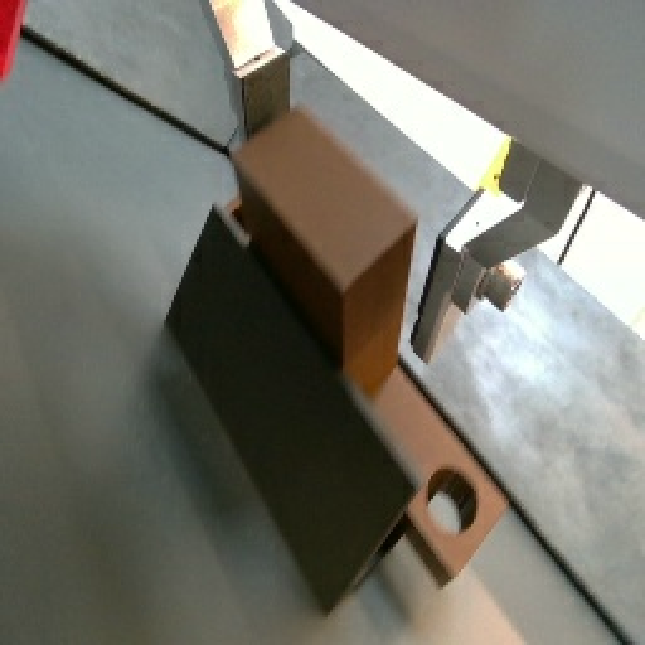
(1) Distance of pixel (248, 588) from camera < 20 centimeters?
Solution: yes
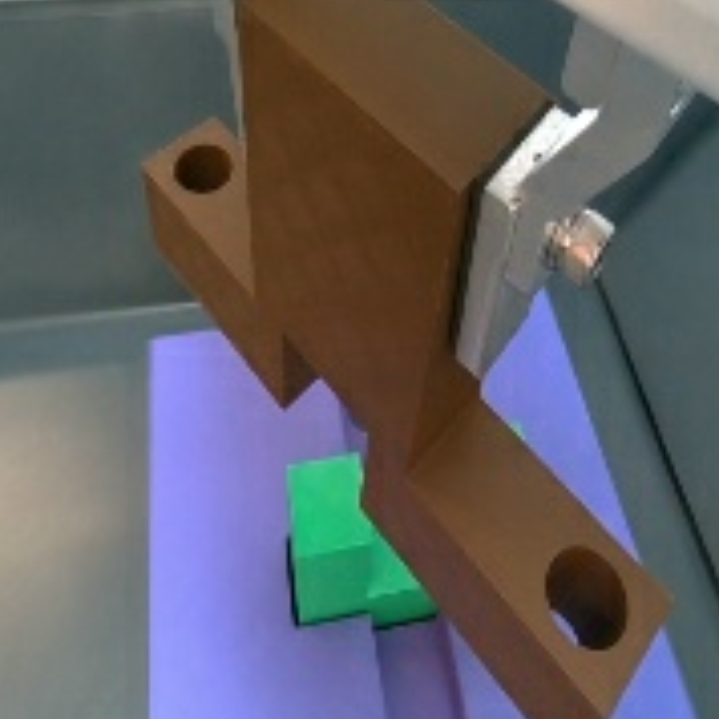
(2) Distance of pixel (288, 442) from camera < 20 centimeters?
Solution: no
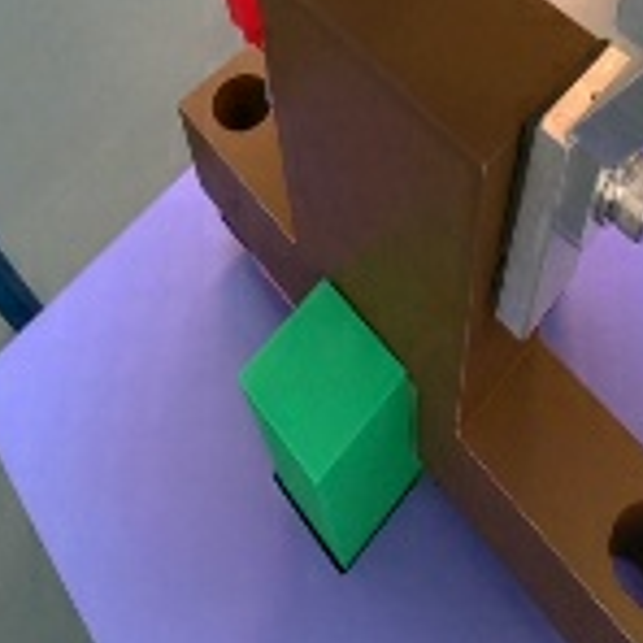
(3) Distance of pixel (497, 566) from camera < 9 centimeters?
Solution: no
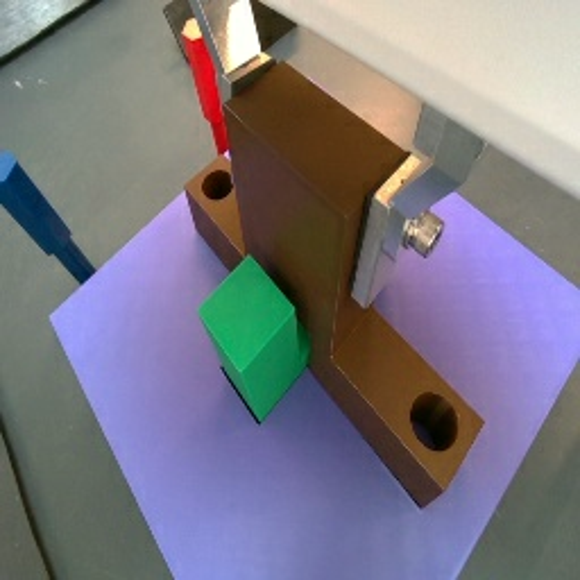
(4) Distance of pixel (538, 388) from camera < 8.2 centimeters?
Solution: no
